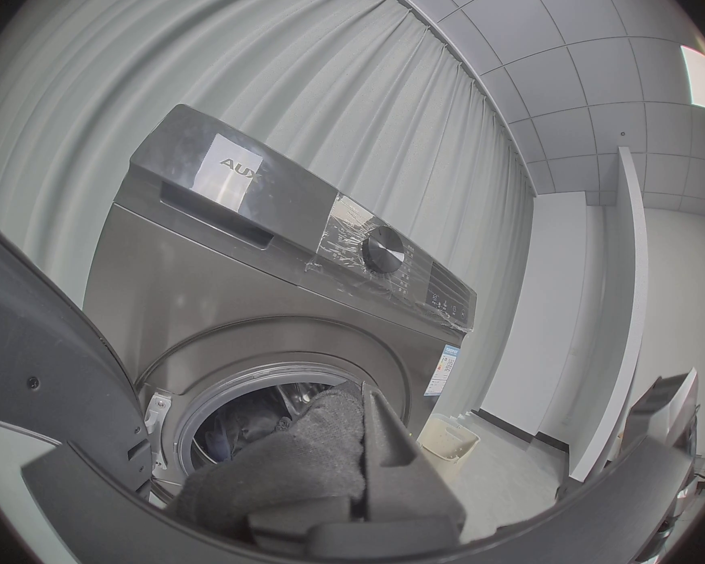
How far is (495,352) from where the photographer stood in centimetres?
183.7

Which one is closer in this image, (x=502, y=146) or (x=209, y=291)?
(x=209, y=291)

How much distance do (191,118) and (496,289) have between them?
2.058 meters

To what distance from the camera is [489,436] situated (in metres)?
1.438

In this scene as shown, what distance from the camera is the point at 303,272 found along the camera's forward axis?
0.220 m

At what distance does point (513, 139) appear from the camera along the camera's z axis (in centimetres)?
158.8

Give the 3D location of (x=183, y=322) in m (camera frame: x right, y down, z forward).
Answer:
(-0.167, 0.041, 0.171)

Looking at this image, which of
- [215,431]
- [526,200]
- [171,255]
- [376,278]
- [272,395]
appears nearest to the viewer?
[171,255]

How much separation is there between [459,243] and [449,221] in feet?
0.556

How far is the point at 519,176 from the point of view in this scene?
5.977ft

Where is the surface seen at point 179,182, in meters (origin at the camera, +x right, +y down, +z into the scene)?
(-0.155, -0.089, 0.142)

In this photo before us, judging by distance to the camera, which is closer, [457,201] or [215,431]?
[215,431]

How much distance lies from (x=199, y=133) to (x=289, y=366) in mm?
272

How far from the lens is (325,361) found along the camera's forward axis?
0.859 feet

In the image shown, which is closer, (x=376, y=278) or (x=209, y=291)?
(x=209, y=291)

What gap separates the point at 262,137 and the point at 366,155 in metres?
0.438

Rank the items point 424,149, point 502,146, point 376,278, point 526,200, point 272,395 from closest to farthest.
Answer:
point 376,278
point 272,395
point 424,149
point 502,146
point 526,200

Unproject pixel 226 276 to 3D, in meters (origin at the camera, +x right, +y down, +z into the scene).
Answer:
(-0.123, -0.005, 0.185)

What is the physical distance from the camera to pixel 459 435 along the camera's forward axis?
30.82 inches

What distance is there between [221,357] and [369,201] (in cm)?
81.1

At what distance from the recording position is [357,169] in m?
0.811

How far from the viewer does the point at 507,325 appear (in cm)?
190.6

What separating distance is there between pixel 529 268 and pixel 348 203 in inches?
108.41
